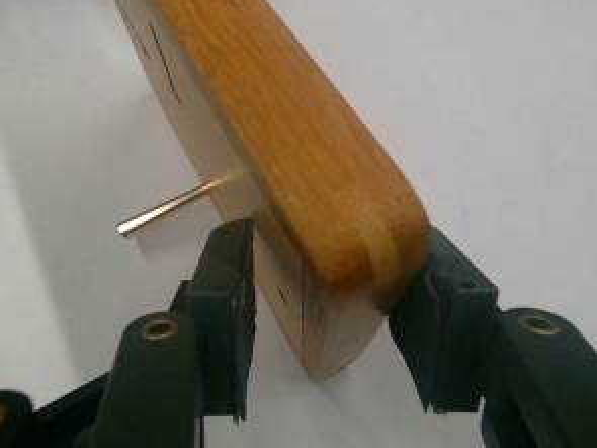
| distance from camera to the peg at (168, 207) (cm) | 20.2 |
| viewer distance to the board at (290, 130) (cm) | 7.5 |
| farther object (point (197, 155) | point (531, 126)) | point (531, 126) |
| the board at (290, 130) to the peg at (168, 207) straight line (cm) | 14.0 |
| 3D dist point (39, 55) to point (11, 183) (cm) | 8.4 |
